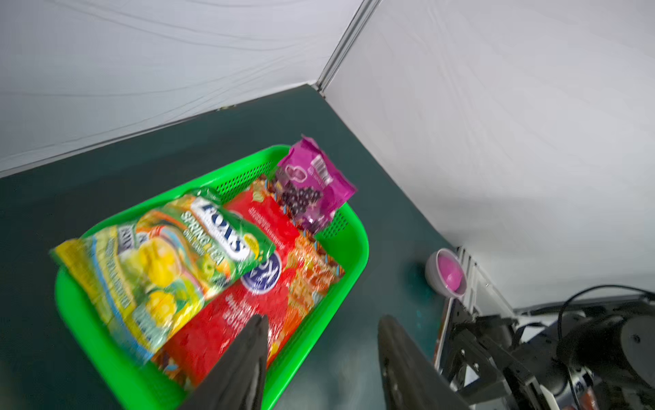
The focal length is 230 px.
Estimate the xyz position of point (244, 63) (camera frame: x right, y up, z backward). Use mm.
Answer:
(-161, 255, -461)

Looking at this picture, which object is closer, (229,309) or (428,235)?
(229,309)

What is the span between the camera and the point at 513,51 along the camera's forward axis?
524 millimetres

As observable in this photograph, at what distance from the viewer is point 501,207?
0.668 meters

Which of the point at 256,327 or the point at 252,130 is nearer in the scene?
the point at 256,327

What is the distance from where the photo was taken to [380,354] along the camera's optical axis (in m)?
0.088

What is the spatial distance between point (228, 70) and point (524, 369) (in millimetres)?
611

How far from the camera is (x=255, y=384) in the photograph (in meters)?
0.084

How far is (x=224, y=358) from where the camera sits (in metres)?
0.072

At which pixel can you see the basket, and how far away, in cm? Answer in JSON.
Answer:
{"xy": [359, 244], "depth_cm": 43.5}

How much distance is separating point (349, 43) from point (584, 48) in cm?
53.5

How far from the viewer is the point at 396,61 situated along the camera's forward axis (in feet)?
2.172

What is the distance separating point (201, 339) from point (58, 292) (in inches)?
5.18

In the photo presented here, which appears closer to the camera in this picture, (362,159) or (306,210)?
(306,210)

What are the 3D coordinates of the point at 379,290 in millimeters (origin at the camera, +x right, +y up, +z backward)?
(128, -198, -529)

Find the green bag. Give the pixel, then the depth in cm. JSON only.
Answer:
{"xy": [170, 262], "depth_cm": 23.3}

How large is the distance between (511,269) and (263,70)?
0.903 metres

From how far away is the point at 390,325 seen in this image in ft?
0.289

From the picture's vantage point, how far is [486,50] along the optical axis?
21.58 inches
